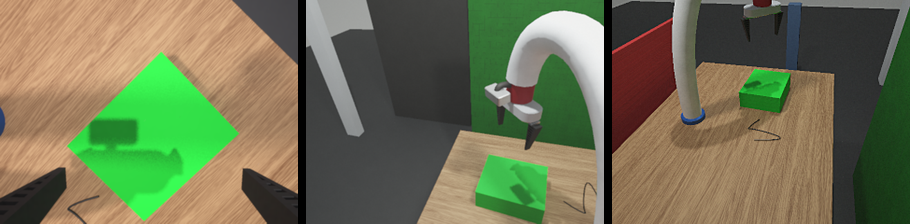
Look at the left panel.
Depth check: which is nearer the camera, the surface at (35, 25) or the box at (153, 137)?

The box at (153, 137).

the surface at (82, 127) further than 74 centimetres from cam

No.

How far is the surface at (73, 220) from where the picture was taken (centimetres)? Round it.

40 centimetres.

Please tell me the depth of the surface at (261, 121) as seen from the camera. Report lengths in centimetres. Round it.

38 centimetres.

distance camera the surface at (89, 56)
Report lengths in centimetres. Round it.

37 centimetres.

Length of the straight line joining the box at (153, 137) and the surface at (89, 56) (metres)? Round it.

0.18 metres.

